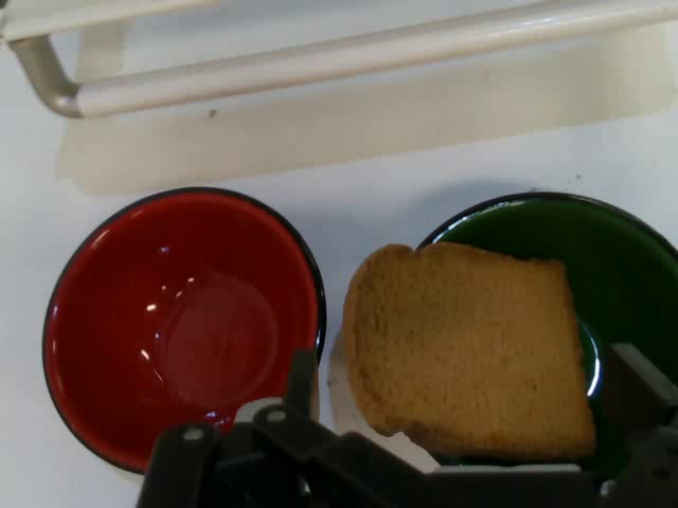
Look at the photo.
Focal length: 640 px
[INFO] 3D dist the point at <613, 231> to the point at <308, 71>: 17.6 centimeters.
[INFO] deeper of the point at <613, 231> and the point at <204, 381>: The point at <204, 381>.
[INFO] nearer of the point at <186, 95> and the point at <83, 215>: The point at <186, 95>.
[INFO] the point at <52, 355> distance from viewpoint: 34.9 centimeters.
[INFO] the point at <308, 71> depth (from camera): 33.5 centimeters.
